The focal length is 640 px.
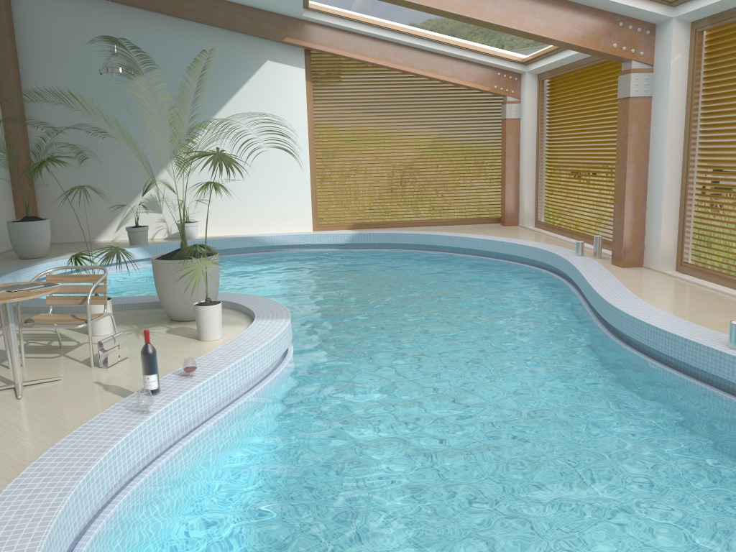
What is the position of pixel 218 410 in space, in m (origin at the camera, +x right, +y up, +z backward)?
(-1.12, -1.01, -4.78)

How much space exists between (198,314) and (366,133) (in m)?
8.63

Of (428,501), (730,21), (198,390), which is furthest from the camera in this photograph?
(730,21)

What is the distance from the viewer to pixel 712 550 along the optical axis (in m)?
2.96

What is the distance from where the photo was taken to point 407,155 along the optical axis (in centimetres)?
1363

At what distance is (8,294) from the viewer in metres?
4.43

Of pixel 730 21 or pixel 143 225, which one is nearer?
pixel 730 21

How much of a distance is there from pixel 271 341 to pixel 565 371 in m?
2.49

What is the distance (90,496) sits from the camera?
3.21 m

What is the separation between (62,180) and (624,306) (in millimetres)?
10884

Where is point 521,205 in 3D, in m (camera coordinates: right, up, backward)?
(3.16, 1.46, -13.13)

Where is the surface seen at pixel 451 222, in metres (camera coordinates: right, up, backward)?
(1.80, 1.15, -13.69)

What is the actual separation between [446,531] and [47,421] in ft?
8.51

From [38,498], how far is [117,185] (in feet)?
35.2

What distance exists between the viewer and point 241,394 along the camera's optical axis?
5.08 meters

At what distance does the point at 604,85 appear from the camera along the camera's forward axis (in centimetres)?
1038

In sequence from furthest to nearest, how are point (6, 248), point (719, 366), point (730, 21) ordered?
point (6, 248) > point (730, 21) > point (719, 366)

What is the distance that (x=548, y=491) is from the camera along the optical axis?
3521 millimetres

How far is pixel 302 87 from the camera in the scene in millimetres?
12703

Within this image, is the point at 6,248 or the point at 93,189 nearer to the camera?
the point at 93,189

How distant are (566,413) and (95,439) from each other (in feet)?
10.1

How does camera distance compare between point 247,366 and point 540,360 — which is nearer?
point 247,366

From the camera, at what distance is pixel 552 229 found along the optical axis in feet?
39.8
